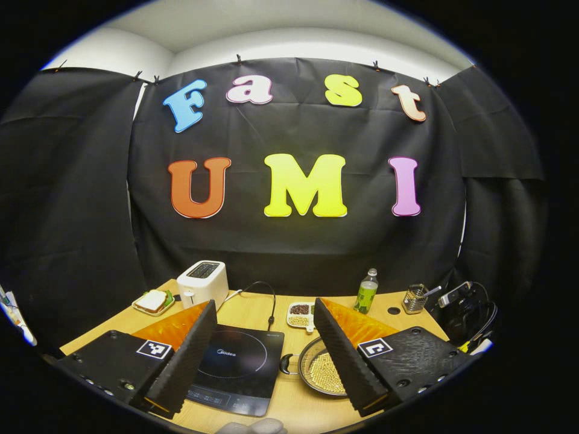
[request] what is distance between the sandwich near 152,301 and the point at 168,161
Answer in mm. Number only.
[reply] 724
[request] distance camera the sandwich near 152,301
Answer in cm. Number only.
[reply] 50.0
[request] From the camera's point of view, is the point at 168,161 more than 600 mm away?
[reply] yes
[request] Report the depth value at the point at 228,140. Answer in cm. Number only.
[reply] 78.3
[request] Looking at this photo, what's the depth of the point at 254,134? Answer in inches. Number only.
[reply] 30.9
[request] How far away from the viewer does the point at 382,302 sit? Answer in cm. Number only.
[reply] 65.6
